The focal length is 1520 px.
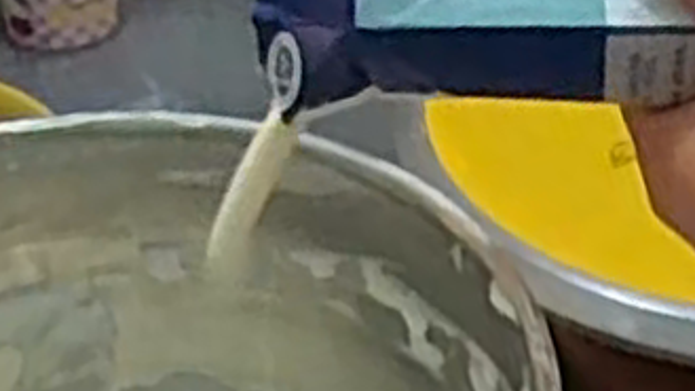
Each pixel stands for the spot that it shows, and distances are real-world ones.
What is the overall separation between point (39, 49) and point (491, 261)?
62.2 centimetres

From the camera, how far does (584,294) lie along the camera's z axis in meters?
0.552

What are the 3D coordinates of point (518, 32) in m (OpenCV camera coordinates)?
(0.034, -0.033, 0.304)

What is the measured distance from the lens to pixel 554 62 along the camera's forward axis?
1.011ft

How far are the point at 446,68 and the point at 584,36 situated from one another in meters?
0.029

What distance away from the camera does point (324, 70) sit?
31.7cm

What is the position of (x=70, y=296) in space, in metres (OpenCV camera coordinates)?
(-0.082, 0.030, 0.461)

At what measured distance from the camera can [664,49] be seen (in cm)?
30.0

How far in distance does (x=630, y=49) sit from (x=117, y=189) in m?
0.190

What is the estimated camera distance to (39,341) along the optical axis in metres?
0.466

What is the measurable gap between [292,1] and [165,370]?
7.48 inches

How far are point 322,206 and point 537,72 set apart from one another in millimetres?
126

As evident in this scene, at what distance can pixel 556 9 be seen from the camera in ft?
0.991

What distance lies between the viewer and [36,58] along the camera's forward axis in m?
0.931

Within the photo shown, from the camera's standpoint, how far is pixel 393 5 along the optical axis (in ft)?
0.998

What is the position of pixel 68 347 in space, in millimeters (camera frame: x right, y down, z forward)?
(-85, 46, 471)

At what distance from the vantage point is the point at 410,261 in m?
0.409
